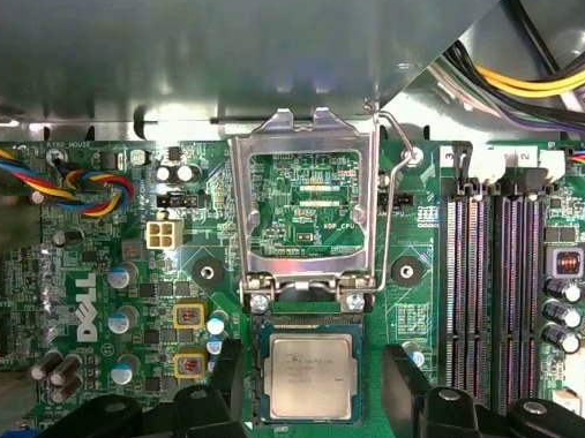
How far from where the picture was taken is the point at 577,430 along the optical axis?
0.091m

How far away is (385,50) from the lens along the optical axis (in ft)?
0.299

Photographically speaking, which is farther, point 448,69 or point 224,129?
point 224,129

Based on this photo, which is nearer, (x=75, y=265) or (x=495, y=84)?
(x=495, y=84)

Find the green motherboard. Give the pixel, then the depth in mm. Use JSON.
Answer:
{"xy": [103, 276], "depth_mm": 175}

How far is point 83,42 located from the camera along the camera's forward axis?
0.085 m

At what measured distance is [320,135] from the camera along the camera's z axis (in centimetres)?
14.5

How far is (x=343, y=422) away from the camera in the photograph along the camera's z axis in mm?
173

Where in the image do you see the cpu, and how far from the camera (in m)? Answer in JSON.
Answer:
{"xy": [312, 376], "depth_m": 0.169}

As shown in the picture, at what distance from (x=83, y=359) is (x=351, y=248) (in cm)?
11.2

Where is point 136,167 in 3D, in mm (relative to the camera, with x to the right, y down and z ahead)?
(-58, -19, 171)

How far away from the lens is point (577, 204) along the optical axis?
0.173 metres

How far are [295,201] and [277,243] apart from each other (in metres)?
0.018

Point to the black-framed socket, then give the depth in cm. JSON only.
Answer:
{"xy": [260, 382], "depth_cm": 17.4}

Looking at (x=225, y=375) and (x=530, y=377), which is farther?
(x=530, y=377)

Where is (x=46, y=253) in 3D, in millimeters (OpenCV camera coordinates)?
(-94, 13, 175)

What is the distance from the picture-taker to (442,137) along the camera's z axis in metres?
0.180

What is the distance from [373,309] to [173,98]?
0.105m

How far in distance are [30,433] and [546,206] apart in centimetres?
21.6

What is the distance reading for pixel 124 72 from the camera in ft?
0.350
